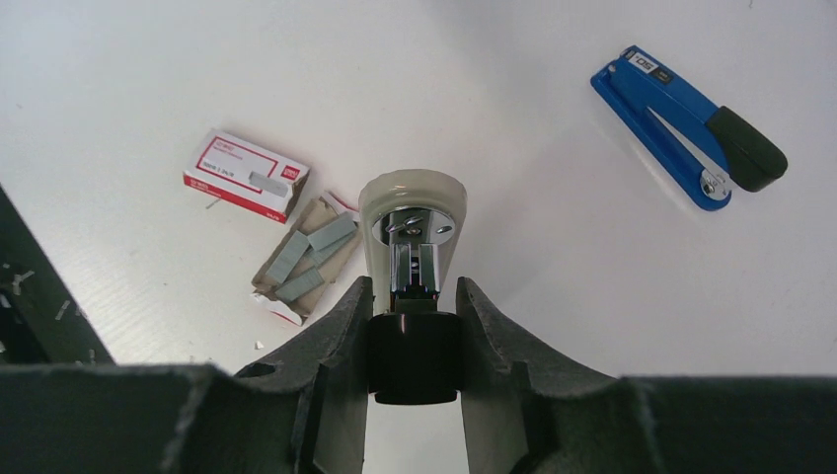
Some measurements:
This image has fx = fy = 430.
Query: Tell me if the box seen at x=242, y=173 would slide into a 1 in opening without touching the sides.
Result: no
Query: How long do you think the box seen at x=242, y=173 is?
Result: 2.7 in
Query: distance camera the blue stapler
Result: 12.7 in
